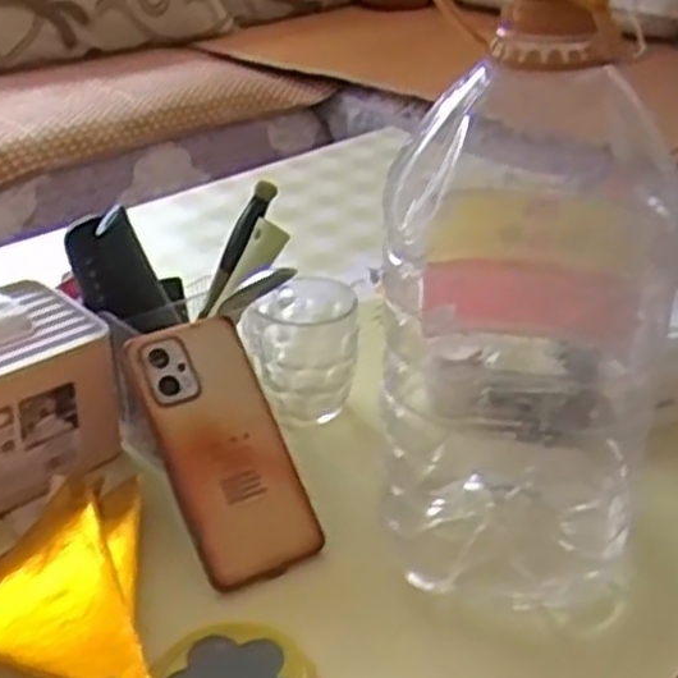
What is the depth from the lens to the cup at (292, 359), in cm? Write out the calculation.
Edges: (302, 276), (302, 424)
Actual size across the view ≈ 11.0 cm
Size in the image = 424 - 276 = 148 px
Focal length ≈ 930 px
Depth = focal length * actual size / size in the image = 930 * 11.0 / 148 = 69.1 cm
